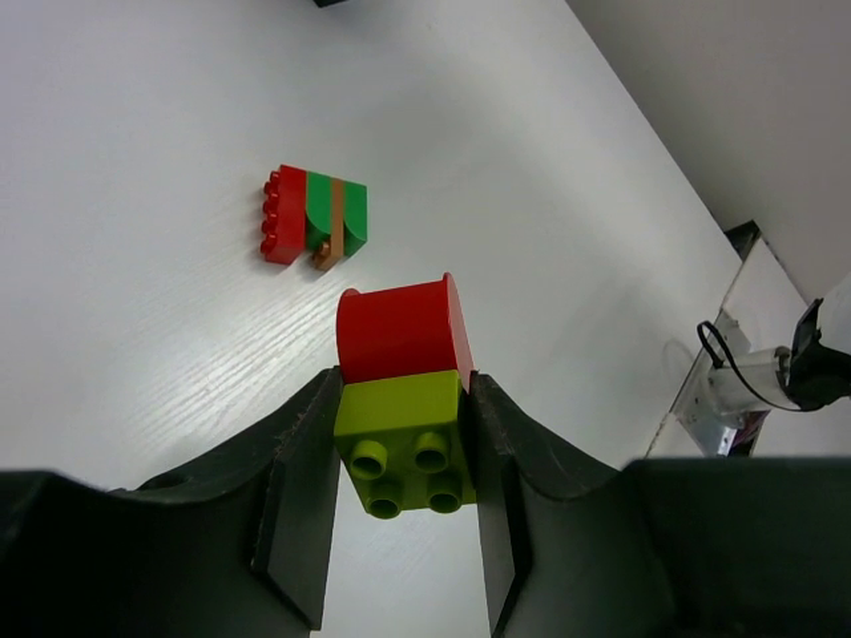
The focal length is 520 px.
46 millimetres: is the green brick at (396, 435) wider than that? Write 1 for yes and 0 for no. 0
How much distance separates the camera from the green brick at (396, 435), in mm? approximately 124 millimetres
